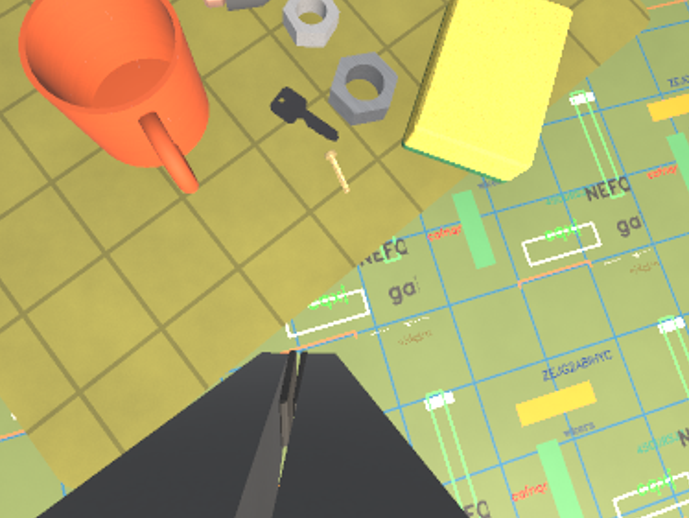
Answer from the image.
Q: Is it more than 630mm from the camera to the bolt at pixel (338, 170)?
A: Nope.
Q: Find the depth of the key at pixel (297, 111).
A: The distance between the lens and the key at pixel (297, 111) is 311mm.
Q: Where along the depth axis is the spot at (45, 399), counting from the camera?
A: Measured from the camera, the spot at (45, 399) is 280mm away.
Q: Let me know whether the sponge at pixel (489, 80) is farther from the camera than 500mm.
A: Nope.
Q: From the viewpoint of this shot, is the mug at pixel (116, 61) under 200mm away?
A: Nope.
Q: Can you tell how far the nut at pixel (365, 72) is from the camera?
A: The depth of the nut at pixel (365, 72) is 313mm.
